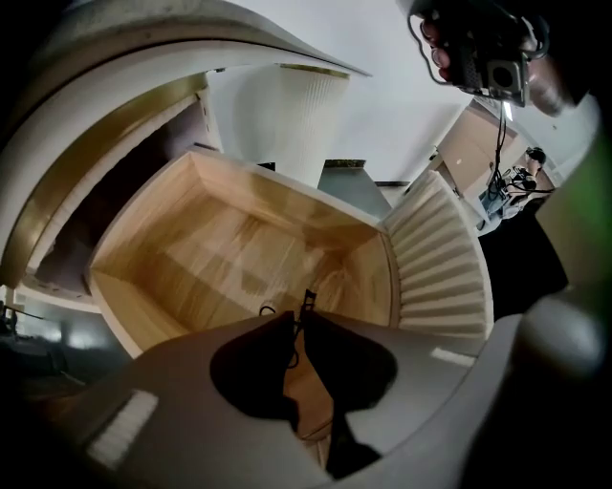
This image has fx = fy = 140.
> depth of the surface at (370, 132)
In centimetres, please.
approx. 96.5 centimetres
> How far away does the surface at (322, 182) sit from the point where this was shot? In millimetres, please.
approx. 1096 millimetres
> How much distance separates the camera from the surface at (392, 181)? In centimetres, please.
approx. 152.6 centimetres
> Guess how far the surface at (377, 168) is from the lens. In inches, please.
approx. 52.3 inches
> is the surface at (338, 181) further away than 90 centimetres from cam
yes
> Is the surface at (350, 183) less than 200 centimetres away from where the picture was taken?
yes
